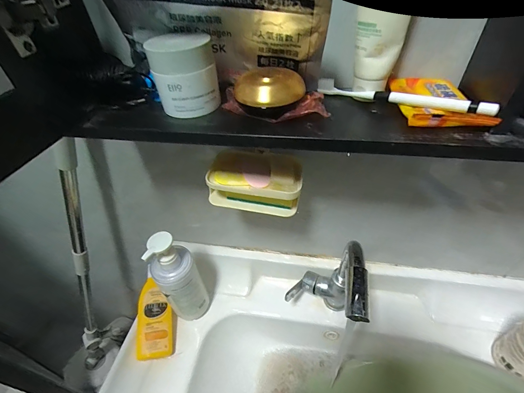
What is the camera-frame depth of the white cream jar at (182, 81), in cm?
32.2
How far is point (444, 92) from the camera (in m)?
0.284
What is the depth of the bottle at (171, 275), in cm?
52.7
